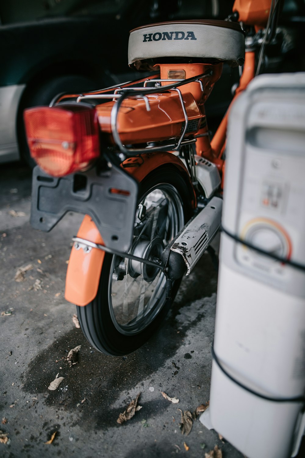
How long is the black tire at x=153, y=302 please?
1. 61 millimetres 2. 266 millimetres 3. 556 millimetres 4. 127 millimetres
3.
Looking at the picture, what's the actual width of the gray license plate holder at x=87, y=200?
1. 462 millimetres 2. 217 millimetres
2.
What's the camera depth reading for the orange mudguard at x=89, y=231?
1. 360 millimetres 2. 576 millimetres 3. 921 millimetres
3.
